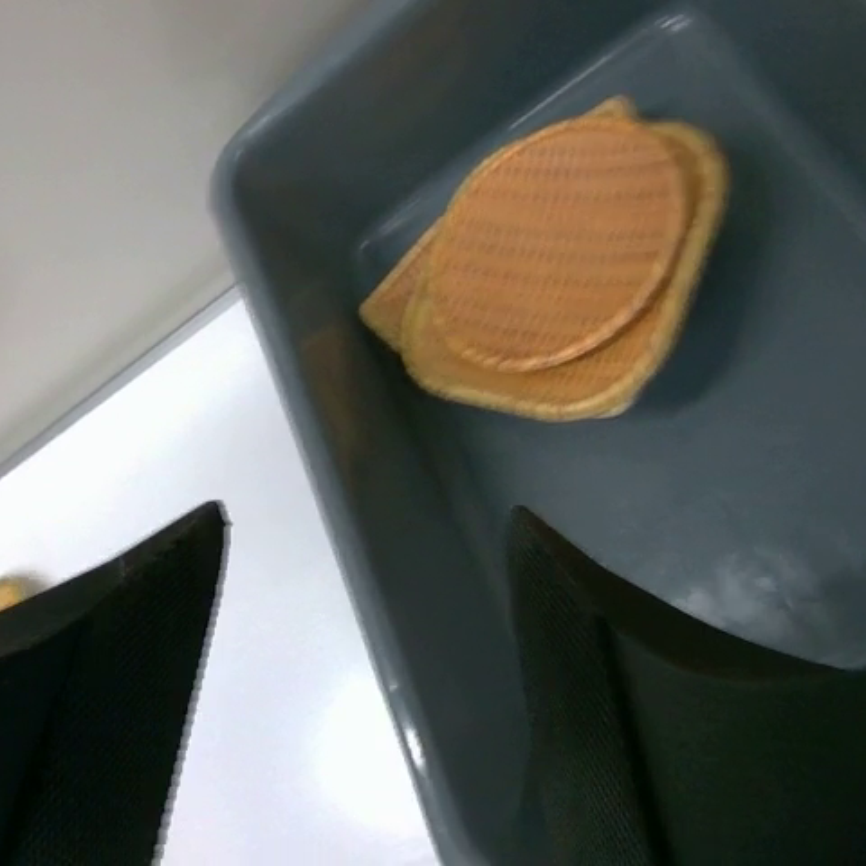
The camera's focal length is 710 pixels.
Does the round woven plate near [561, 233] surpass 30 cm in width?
Nope.

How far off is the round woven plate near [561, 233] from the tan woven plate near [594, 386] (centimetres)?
Just about 11.3 cm.

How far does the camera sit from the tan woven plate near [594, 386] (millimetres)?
It's about 407 mm away.

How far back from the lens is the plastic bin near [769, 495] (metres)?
Somewhere near 0.412 m.

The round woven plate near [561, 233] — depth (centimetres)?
Around 45.5 cm.

